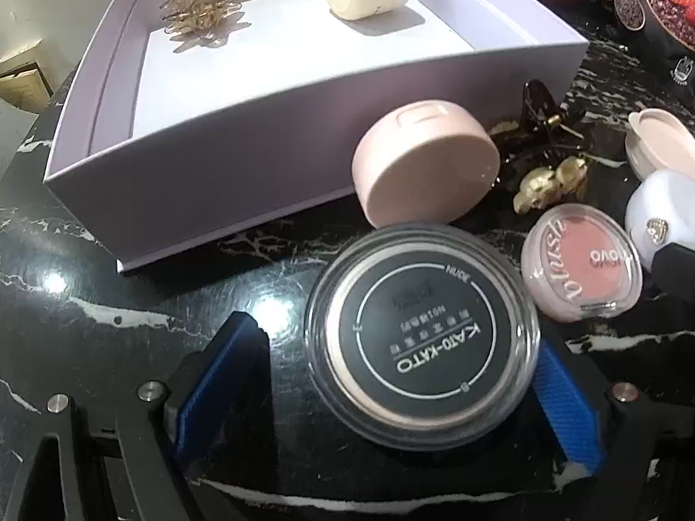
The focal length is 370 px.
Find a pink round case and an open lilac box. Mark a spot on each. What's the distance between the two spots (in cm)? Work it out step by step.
Pink round case: pixel (426, 161), depth: about 10.9 cm
Open lilac box: pixel (295, 141), depth: about 11.5 cm
Difference across the image: about 4.2 cm
Depth difference = 11.5 - 10.9 = 0.6 cm
Straight-line distance = sqrt(difference across the image^2 + depth difference^2) = sqrt(4.2^2 + 0.6^2) = 4.2 cm
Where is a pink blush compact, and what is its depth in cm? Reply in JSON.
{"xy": [580, 262], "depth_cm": 12.9}
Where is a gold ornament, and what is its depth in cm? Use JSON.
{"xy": [200, 7], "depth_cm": 19.1}
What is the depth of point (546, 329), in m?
0.099
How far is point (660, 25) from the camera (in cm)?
21.3
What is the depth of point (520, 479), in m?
0.093
